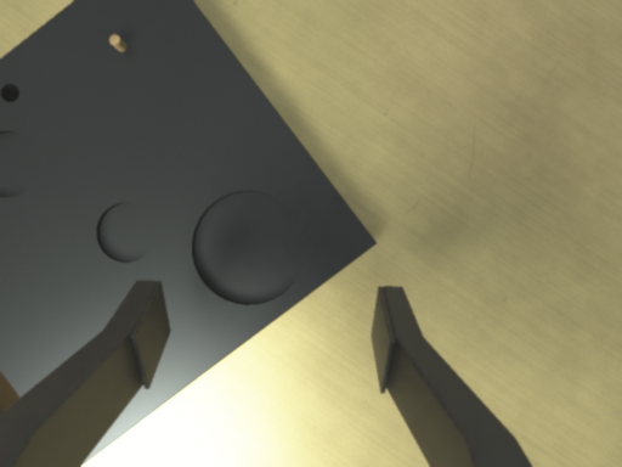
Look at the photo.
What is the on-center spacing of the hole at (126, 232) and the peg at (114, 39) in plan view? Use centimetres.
roughly 8cm
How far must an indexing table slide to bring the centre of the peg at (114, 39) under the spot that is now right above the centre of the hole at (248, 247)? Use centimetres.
roughly 10cm
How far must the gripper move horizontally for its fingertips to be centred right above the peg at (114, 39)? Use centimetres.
roughly 12cm
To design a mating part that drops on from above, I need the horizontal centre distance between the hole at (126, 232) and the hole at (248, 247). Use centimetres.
roughly 5cm
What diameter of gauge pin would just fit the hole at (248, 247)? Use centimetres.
roughly 5cm
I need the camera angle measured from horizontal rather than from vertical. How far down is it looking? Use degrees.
roughly 88 deg
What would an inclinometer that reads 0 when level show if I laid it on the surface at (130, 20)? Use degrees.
roughly 0 deg
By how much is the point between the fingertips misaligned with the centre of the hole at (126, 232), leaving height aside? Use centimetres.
roughly 7cm
